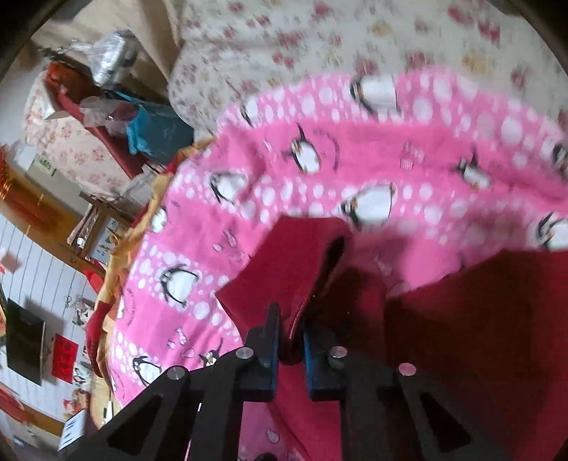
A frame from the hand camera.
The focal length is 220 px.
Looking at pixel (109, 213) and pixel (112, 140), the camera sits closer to pixel (112, 140).
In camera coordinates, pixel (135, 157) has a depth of 63.0 cm.
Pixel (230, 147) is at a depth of 30.8 cm.
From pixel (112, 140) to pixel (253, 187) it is 69.0 cm.
